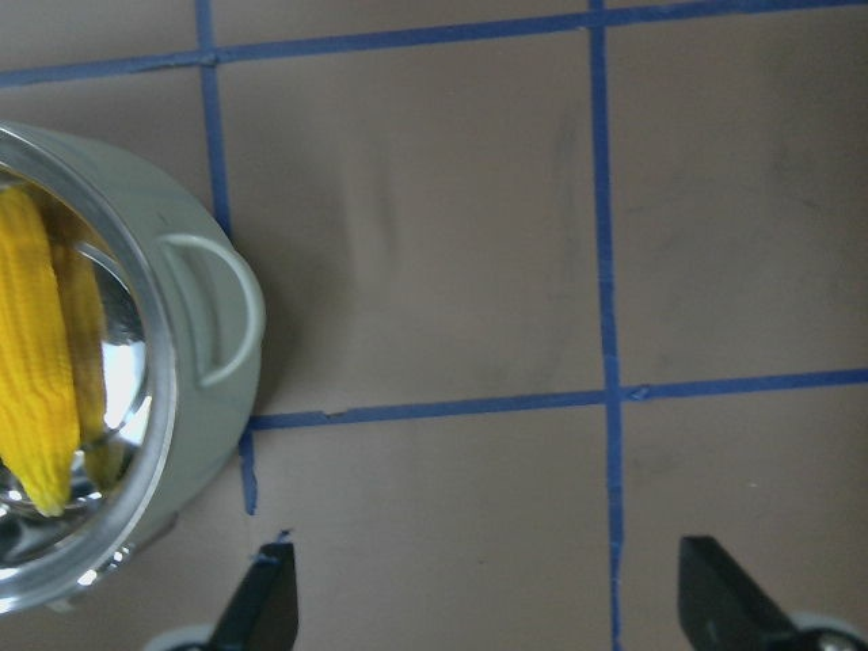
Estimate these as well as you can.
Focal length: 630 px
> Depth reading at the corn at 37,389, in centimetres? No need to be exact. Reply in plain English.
I'd estimate 33 cm.
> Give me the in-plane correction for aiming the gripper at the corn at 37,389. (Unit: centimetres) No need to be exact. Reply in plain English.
22 cm to the left and 1 cm up, then it's aligned.
